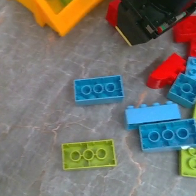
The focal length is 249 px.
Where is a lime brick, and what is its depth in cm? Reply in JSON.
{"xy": [88, 154], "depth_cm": 31.7}
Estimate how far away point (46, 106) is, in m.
0.35
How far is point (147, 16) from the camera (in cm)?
26.9
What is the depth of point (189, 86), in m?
0.32
